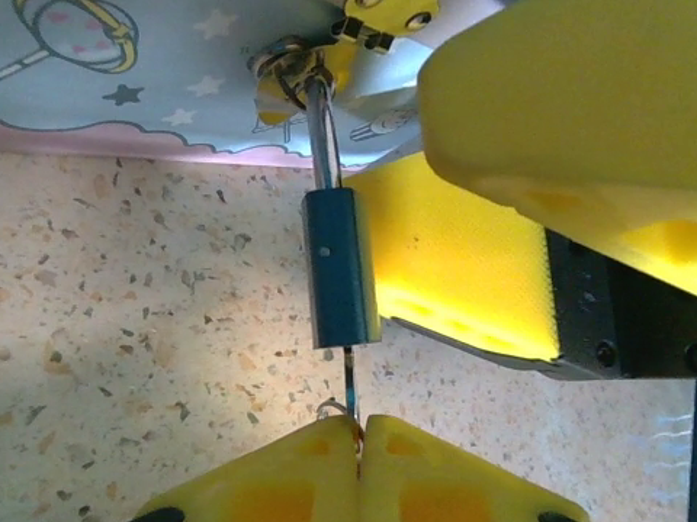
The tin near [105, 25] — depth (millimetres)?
Approximately 73 millimetres
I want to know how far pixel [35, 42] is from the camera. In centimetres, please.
Approximately 7.4 centimetres
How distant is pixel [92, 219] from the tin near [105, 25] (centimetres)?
Approximately 4.7 centimetres
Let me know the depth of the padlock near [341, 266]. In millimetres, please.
Approximately 89 millimetres
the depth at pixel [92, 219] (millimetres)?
Approximately 109 millimetres
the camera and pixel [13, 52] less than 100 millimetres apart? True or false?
True
